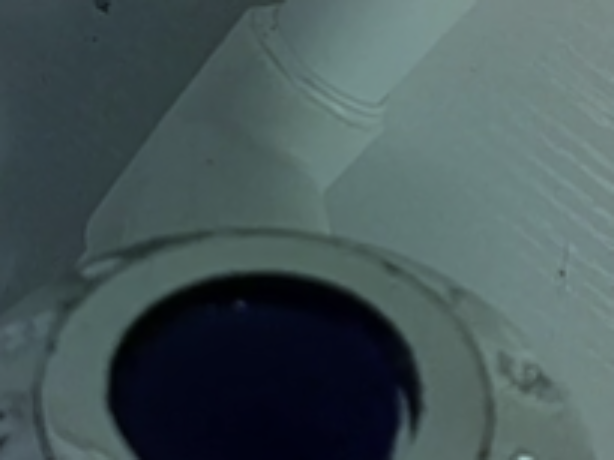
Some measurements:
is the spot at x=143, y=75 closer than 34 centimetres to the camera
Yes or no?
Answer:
Yes.
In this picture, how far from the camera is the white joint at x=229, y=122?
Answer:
14.8 centimetres.
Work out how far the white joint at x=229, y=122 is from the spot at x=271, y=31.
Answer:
1.9 centimetres.
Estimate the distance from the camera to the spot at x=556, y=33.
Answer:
14.8 centimetres.
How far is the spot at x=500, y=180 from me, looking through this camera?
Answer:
16.4 centimetres.
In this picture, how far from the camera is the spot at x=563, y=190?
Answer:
16.1 centimetres.
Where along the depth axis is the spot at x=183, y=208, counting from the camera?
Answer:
14.1 centimetres.
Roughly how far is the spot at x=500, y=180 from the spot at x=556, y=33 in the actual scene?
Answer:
3.3 centimetres.
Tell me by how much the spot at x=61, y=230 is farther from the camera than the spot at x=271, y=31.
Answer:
5.4 centimetres.
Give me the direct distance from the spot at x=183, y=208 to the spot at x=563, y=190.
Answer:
7.9 centimetres.
